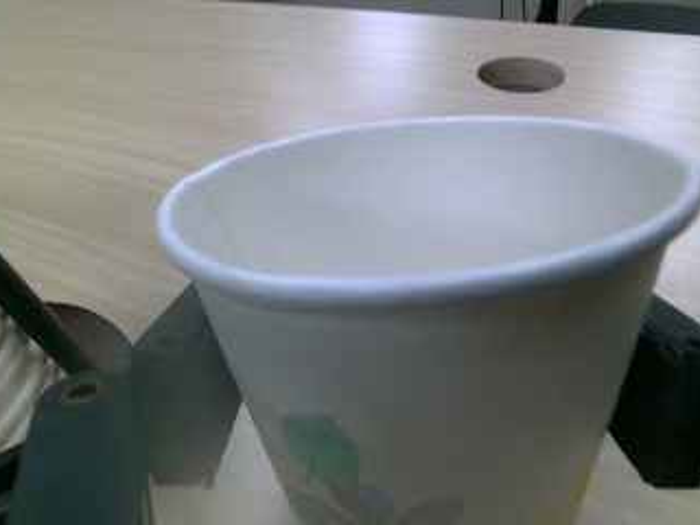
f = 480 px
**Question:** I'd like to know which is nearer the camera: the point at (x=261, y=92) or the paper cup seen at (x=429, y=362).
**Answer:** paper cup seen at (x=429, y=362)

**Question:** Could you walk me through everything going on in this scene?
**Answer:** A white paper cup with a printed leaf design stands between two dark gripper fingers over a light wood-grain table. The table has a round hole toward the back, and another round opening is partly visible at the left beside some pale, ridged material. Part of a dark object shows at the top right edge.

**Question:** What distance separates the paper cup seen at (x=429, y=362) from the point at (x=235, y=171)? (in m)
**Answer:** 0.054

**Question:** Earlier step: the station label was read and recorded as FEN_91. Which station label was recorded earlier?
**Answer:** The recorded station label was FEN_91.

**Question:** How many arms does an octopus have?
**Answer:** Eight arms

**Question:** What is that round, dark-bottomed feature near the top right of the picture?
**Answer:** It is a round hole cut through the wooden tabletop.

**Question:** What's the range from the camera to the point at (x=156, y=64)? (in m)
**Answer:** 0.326

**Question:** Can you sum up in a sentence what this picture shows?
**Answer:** A close view of a white paper cup with a leaf print between dark gripper fingers at a pale wooden table.

